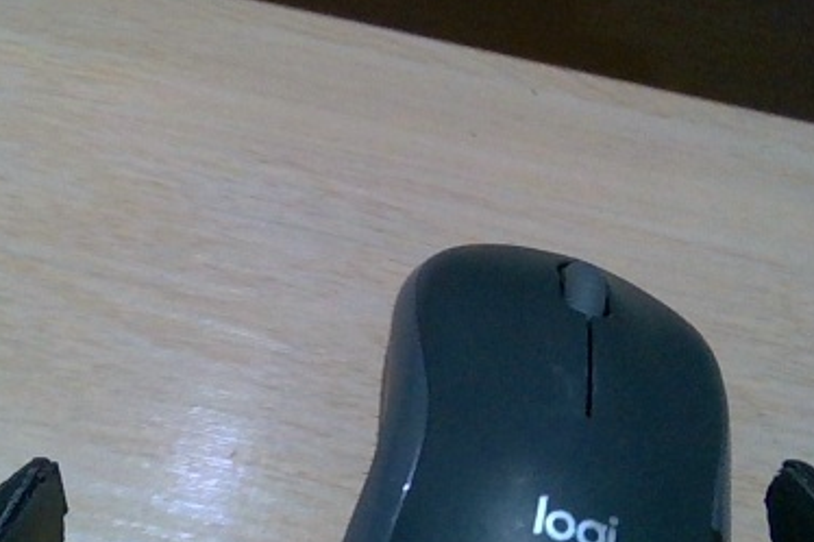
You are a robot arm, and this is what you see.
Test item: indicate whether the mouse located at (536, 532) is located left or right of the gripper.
Right
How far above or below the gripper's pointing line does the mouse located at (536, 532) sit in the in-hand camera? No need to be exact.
1 centimeter down
